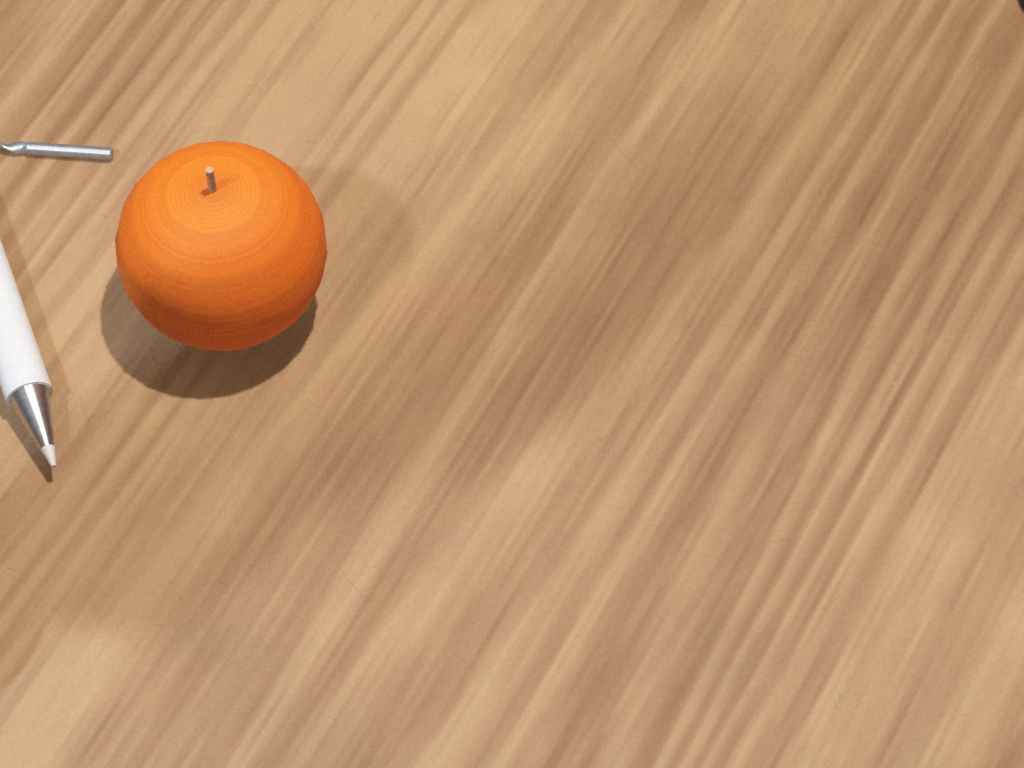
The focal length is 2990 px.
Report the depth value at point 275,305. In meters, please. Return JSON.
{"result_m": 0.905}
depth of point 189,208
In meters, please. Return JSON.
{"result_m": 0.896}
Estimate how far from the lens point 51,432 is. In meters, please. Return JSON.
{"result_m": 0.913}
